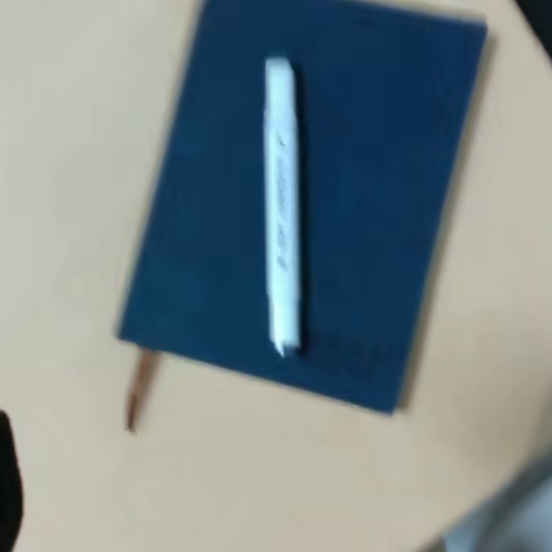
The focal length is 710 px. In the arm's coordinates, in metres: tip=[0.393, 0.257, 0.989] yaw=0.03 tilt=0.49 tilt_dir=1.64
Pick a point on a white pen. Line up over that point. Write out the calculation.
White pen: pixel (281, 140)
Going straight down, the gripper lands at: (300, 380)
Error right in the picture ≈ -0.008 m
Error up in the picture ≈ 0.119 m
Picture right, in the arm's axes = (cos(yaw), sin(yaw)) = (cos(0.03), sin(0.03)) = (1.000, 0.030)
Picture up, in the arm's axes = (-sin(yaw), cos(yaw)) = (-0.030, 1.000)
Move = error right · picture right + error up · picture up = -0.008 · (1.000, 0.030) + 0.119 · (-0.030, 1.000) = (-0.012, 0.119) m
Goal = tip + move = (0.393, 0.257) + (-0.012, 0.119) = (0.381, 0.376) m
Length of the move = √((-0.012)² + 0.119²) = 0.120 m
Lined up before the move (within 0.02 m)? 0.120 ≥ 0.02, so no
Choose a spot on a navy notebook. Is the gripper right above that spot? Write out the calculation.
Navy notebook: pixel (386, 75)
Going straight down, the gripper lands at: (300, 380)
Error right in the picture ≈ 0.046 m
Error up in the picture ≈ 0.155 m
Picture right, in the arm's axes = (cos(yaw), sin(yaw)) = (cos(0.03), sin(0.03)) = (1.000, 0.030)
Picture up, in the arm's axes = (-sin(yaw), cos(yaw)) = (-0.030, 1.000)
Move = error right · picture right + error up · picture up = 0.046 · (1.000, 0.030) + 0.155 · (-0.030, 1.000) = (0.041, 0.156) m
Goal = tip + move = (0.393, 0.257) + (0.041, 0.156) = (0.434, 0.413) m
Length of the move = √(0.041² + 0.156²) = 0.161 m
Lined up (within 0.02 m)? 0.161 ≥ 0.02, so no
